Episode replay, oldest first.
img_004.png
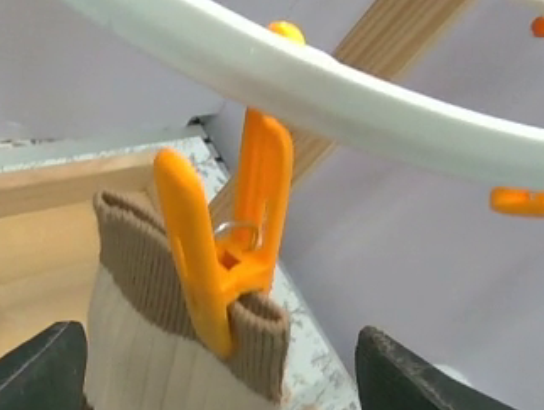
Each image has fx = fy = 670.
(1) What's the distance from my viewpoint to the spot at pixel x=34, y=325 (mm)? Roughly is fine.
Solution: 538 mm
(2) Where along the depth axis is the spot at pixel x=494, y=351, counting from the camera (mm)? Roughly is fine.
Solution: 631 mm
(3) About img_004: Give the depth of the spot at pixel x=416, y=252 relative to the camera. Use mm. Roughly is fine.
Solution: 674 mm
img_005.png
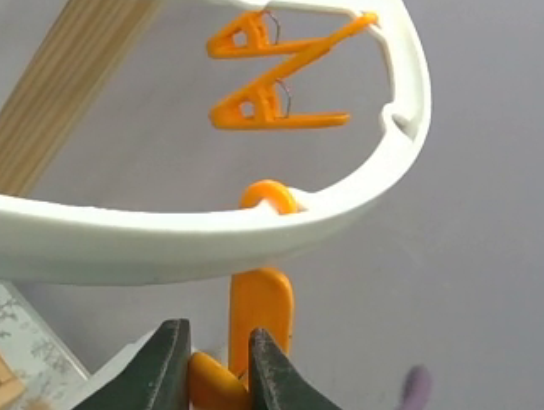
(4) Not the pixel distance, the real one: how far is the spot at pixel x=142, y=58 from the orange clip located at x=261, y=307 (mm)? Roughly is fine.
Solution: 483 mm
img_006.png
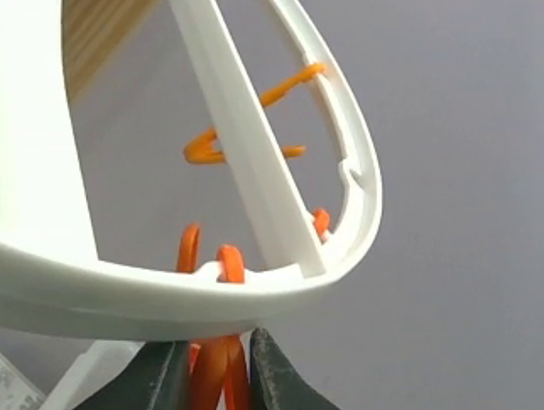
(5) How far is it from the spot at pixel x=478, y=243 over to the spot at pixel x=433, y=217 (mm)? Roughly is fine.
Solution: 43 mm
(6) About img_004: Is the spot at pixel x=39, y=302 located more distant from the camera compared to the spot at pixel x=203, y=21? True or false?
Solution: true
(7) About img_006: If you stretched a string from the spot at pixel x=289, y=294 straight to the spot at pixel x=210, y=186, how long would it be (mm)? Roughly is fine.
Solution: 463 mm
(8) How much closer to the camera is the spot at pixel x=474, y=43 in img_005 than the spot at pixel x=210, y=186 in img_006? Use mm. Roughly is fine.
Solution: 102 mm
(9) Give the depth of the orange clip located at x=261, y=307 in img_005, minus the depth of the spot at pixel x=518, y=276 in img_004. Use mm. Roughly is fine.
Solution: -457 mm
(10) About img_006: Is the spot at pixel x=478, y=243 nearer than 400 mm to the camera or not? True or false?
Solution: false
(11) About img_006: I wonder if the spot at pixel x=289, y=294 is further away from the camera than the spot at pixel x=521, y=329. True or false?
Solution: false
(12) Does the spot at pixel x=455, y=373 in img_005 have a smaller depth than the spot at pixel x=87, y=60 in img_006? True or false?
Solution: false
